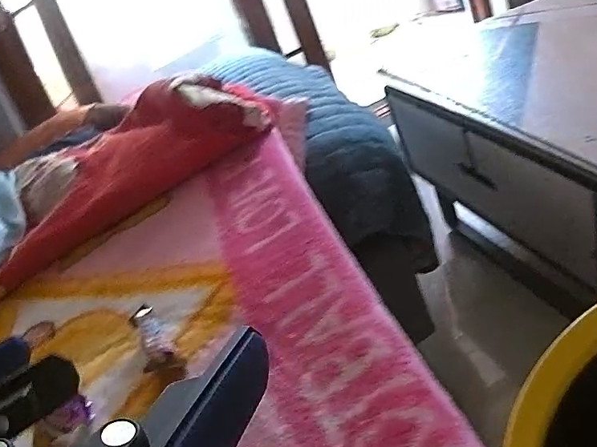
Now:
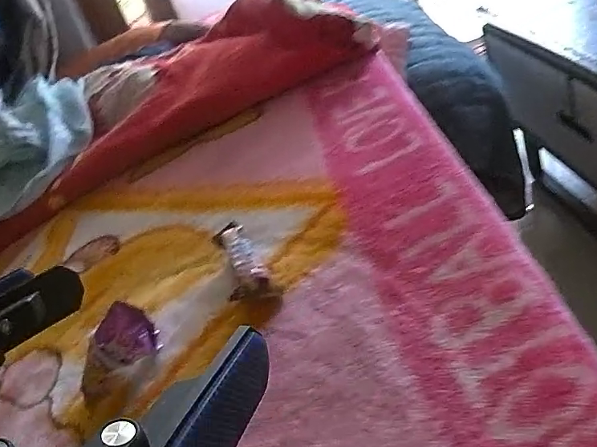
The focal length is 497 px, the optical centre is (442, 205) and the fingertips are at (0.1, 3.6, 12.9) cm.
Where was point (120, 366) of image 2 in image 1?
[62, 434]
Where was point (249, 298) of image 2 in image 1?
[159, 369]
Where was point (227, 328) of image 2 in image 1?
[146, 395]
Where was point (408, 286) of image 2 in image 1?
[283, 350]
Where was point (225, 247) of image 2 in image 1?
[139, 327]
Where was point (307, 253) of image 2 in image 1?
[205, 327]
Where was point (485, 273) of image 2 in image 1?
[343, 334]
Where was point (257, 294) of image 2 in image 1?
[166, 365]
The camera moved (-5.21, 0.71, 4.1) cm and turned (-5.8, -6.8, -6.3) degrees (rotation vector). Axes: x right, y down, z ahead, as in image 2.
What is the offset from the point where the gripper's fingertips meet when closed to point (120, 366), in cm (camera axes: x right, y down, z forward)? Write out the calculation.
In image 1: (62, 434)
Lens distortion: too large to triangulate
Depth by eye ≈ 23.9 cm
Right of the camera ≈ -19.2 cm
Down from the camera ≈ 9.6 cm
Offset = (right, down, depth) - fingertips = (-19.2, 9.6, 23.9) - (0.1, 3.6, 12.9) = (-19.3, 6.0, 11.0) cm
Between the fingers? no
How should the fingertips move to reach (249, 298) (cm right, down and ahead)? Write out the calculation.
In image 1: (159, 369)
Lens distortion: too large to triangulate
Depth by eye ≈ 27.5 cm
Right of the camera ≈ -11.5 cm
Down from the camera ≈ 5.5 cm
Offset = (right, down, depth) - fingertips = (-11.5, 5.5, 27.5) - (0.1, 3.6, 12.9) = (-11.6, 1.9, 14.6) cm
Between the fingers? no
